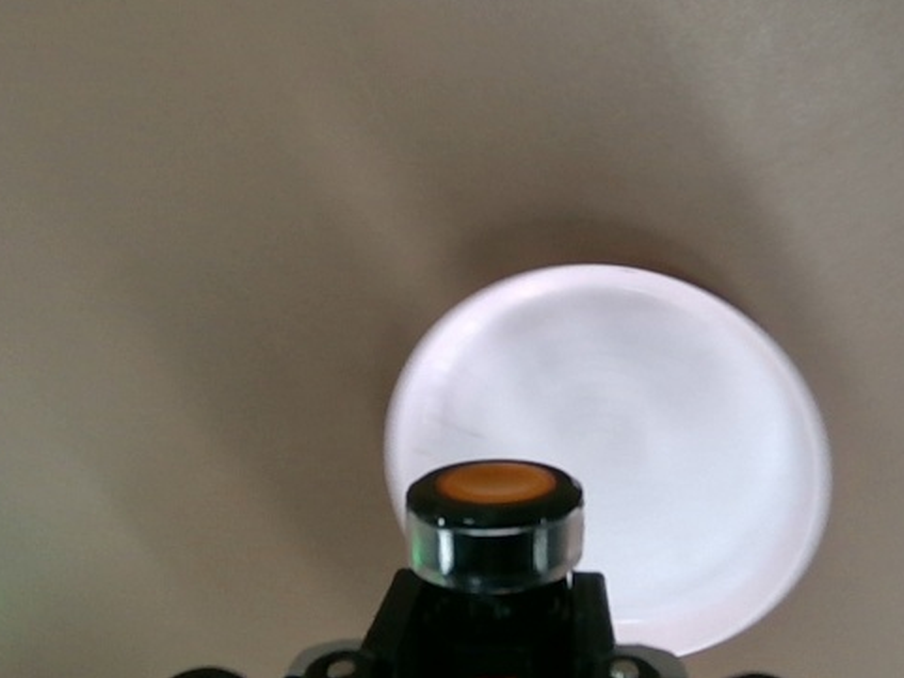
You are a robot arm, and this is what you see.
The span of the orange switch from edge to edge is 3.4 cm.
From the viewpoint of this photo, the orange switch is 13.2 cm away.
